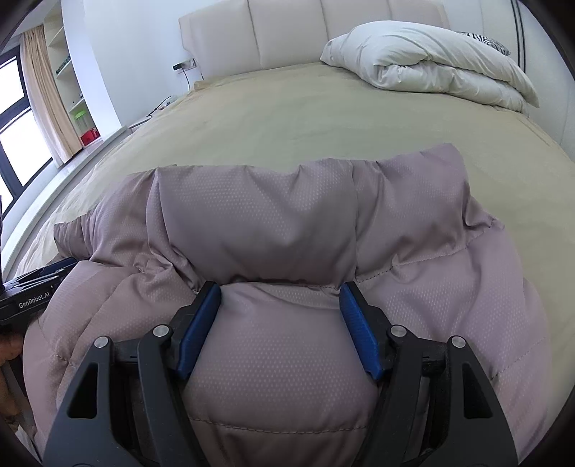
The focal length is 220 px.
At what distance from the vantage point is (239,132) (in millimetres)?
350

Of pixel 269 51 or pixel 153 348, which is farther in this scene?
pixel 269 51

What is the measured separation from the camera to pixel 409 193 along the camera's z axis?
0.434ft

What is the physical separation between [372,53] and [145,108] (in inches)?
69.10

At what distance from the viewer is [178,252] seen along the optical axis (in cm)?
13.6

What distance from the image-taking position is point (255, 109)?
446 millimetres

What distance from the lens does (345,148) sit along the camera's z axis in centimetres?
24.9

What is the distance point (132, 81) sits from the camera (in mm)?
1150

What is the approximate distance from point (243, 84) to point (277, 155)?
2.512 feet

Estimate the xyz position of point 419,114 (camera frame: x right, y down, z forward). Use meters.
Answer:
(0.258, -0.219, 0.314)

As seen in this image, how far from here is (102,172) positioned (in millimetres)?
408

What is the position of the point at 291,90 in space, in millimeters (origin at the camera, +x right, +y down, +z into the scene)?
(31, -405, 546)

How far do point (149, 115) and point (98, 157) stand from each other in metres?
0.487

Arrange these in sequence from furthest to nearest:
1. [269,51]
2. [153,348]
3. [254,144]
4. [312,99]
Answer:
[269,51] > [312,99] > [254,144] > [153,348]

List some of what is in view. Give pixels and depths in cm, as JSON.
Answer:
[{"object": "bed", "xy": [323, 119], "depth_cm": 33.2}]

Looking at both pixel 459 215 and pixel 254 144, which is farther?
pixel 254 144

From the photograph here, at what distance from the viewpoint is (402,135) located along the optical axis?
25.7 centimetres

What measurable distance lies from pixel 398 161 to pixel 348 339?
12.2 centimetres
